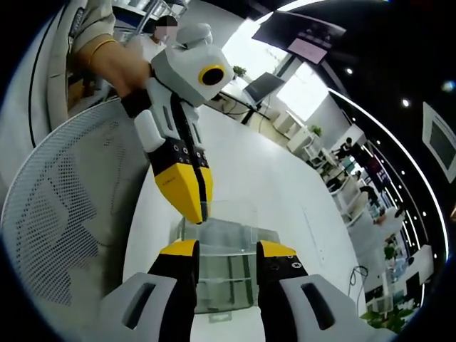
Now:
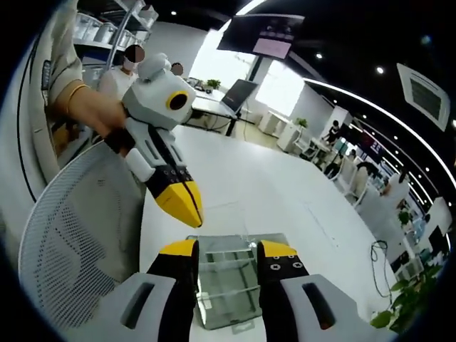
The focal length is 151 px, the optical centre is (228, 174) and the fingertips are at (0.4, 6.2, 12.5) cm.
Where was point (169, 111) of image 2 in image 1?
[200, 85]
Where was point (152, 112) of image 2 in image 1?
[181, 80]
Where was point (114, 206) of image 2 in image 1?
[115, 168]
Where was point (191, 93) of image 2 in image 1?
[229, 71]
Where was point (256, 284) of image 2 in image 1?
[242, 276]
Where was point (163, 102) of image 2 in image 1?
[196, 73]
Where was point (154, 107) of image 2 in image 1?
[185, 75]
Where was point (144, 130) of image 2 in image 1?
[166, 96]
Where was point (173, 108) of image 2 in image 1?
[205, 83]
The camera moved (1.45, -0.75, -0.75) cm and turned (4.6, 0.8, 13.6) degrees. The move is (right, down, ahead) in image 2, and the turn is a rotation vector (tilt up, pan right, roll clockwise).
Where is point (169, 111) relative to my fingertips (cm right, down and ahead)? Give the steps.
In image 1: (200, 85)
Lens distortion: noticeable, but triangulation still works here
Corrected for the turn = (200, 85) rotated by (-4.6, -0.8, -13.6) degrees = (181, 109)
Shift in x = 181 - 169 = 12 px
Pixels from centre = 181 - 228 = -47 px
Depth = (focal length × move right - pixels from centre × move ahead) / shift = (151 × 1.45 - (-47) × (-0.75)) / 12 = (218.95 - 35.25) / 12 = 183.7 / 12 = 15.3 cm
Right of the camera ≈ -6.7 cm
Down from the camera ≈ -7.2 cm
From the fingertips = (right, down, depth) - fingertips = (-6.7, -7.2, 15.3) - (0.4, 6.2, 12.5) = (-7.1, -13.4, 2.8) cm
Would the fingertips close on that exact spot? no
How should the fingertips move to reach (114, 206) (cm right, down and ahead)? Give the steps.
In image 1: (115, 168)
Lens distortion: too large to triangulate
Estimated depth ≈ 20.6 cm
Right of the camera ≈ -20.1 cm
Down from the camera ≈ 5.6 cm
From the fingertips = (right, down, depth) - fingertips = (-20.1, 5.6, 20.6) - (0.4, 6.2, 12.5) = (-20.5, -0.6, 8.1) cm
Would the fingertips close on that exact spot? no
